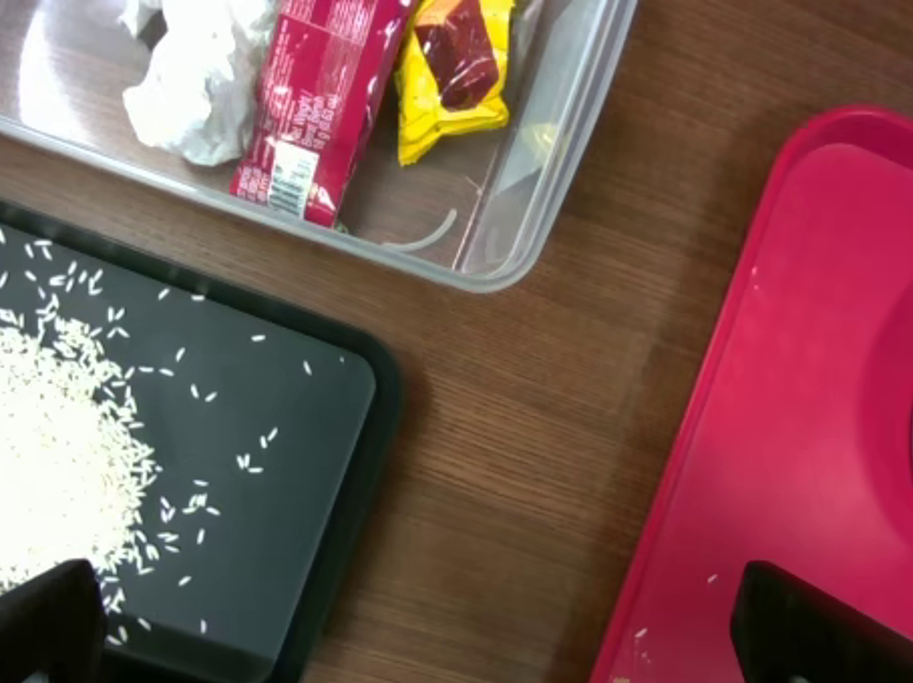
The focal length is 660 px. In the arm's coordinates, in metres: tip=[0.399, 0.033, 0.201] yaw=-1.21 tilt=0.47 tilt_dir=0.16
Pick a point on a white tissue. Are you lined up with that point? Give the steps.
White tissue: pixel (192, 103)
Spot straight below the gripper: (377, 437)
Error right in the image ≈ -0.071 m
Error up in the image ≈ 0.129 m
Image right, in the arm's axes = (cos(yaw), sin(yaw)) = (cos(-1.21), sin(-1.21)) = (0.353, -0.936)
Image up, in the arm's axes = (-sin(yaw), cos(yaw)) = (0.936, 0.353)
Move = error right * image right + error up * image up = -0.071 * (0.353, -0.936) + 0.129 * (0.936, 0.353) = (0.096, 0.112) m
Goal = tip + move = (0.399, 0.033) + (0.096, 0.112) = (0.495, 0.145) m
Length of the move = sqrt(0.096^2 + 0.112^2) = 0.148 m
Lined up (within 0.02 m)? 0.148 >= 0.02, so no
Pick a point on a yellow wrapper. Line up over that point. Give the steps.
Yellow wrapper: pixel (451, 109)
Spot straight below the gripper: (377, 437)
Error right in the image ≈ 0.029 m
Error up in the image ≈ 0.141 m
Image right, in the arm's axes = (cos(yaw), sin(yaw)) = (cos(-1.21), sin(-1.21)) = (0.353, -0.936)
Image up, in the arm's axes = (-sin(yaw), cos(yaw)) = (0.936, 0.353)
Move = error right * image right + error up * image up = 0.029 * (0.353, -0.936) + 0.141 * (0.936, 0.353) = (0.142, 0.023) m
Goal = tip + move = (0.399, 0.033) + (0.142, 0.023) = (0.541, 0.056) m
Length of the move = sqrt(0.142^2 + 0.023^2) = 0.144 m
Lined up already (within 0.02 m)? 0.144 >= 0.02, so no
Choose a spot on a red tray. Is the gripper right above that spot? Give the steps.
Red tray: pixel (901, 219)
Spot straight below the gripper: (377, 437)
Error right in the image ≈ 0.265 m
Error up in the image ≈ 0.110 m
Image right, in the arm's axes = (cos(yaw), sin(yaw)) = (cos(-1.21), sin(-1.21)) = (0.353, -0.936)
Image up, in the arm's axes = (-sin(yaw), cos(yaw)) = (0.936, 0.353)
Move = error right * image right + error up * image up = 0.265 * (0.353, -0.936) + 0.110 * (0.936, 0.353) = (0.197, -0.209) m
Goal = tip + move = (0.399, 0.033) + (0.197, -0.209) = (0.596, -0.176) m
Length of the move = sqrt(0.197^2 + (-0.209)^2) = 0.287 m
Lined up (within 0.02 m)? 0.287 >= 0.02, so no
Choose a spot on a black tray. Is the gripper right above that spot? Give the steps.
Black tray: pixel (188, 675)
Spot straight below the gripper: (377, 437)
Error right in the image ≈ -0.085 m
Error up in the image ≈ -0.109 m
Image right, in the arm's axes = (cos(yaw), sin(yaw)) = (cos(-1.21), sin(-1.21)) = (0.353, -0.936)
Image up, in the arm's axes = (-sin(yaw), cos(yaw)) = (0.936, 0.353)
Move = error right * image right + error up * image up = -0.085 * (0.353, -0.936) + (-0.109) * (0.936, 0.353) = (-0.132, 0.041) m
Goal = tip + move = (0.399, 0.033) + (-0.132, 0.041) = (0.267, 0.074) m
Length of the move = sqrt((-0.132)^2 + 0.041^2) = 0.138 m
Lined up (within 0.02 m)? 0.138 >= 0.02, so no
